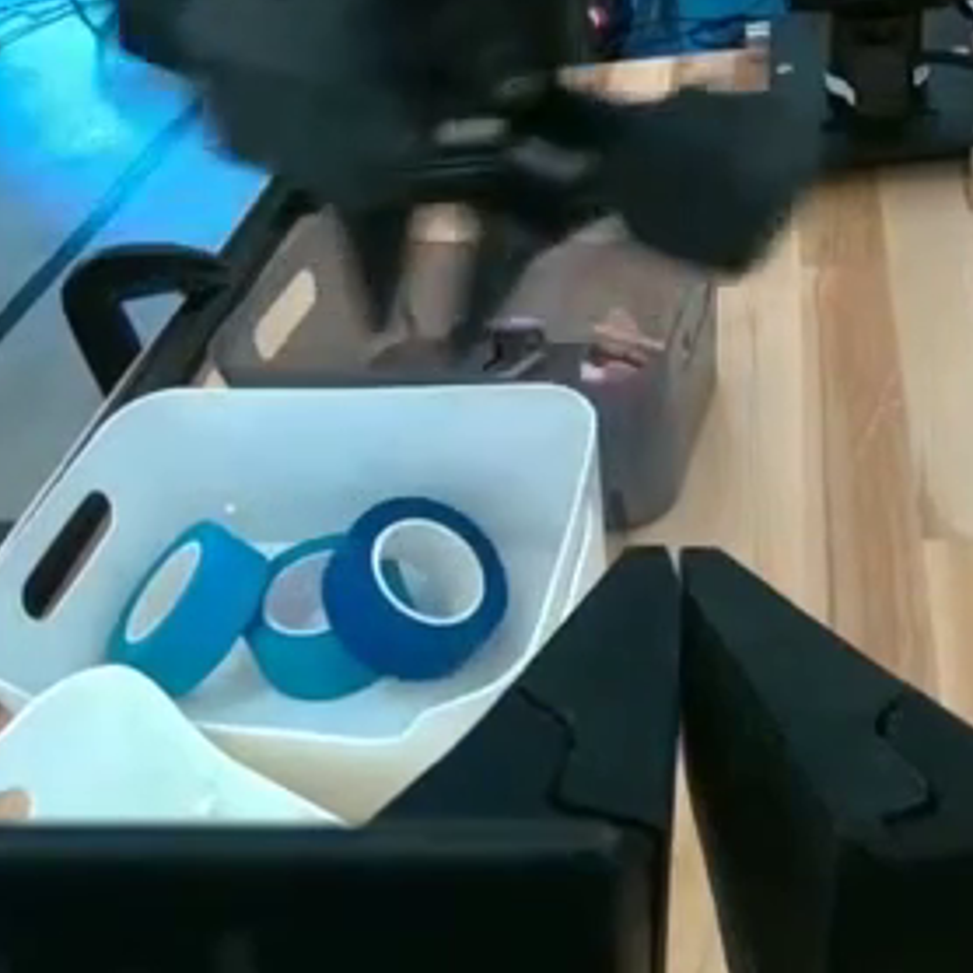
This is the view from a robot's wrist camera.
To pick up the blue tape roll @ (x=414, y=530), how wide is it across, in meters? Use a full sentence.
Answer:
The width across the blue tape roll @ (x=414, y=530) works out to 0.062 meters.
